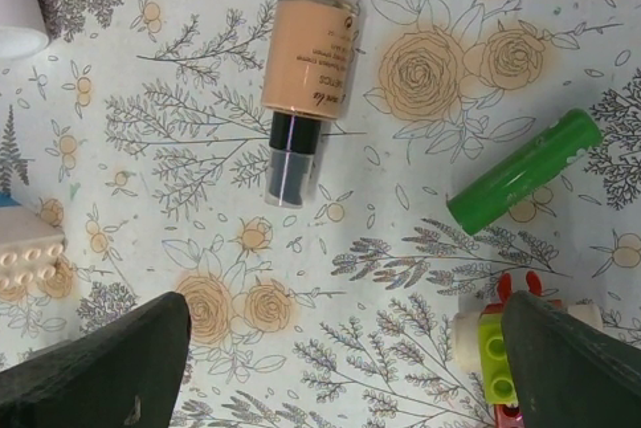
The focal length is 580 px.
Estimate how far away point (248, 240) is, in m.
0.305
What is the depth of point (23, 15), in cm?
30.6
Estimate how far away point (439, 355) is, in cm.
27.8
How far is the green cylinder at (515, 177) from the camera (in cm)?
23.3
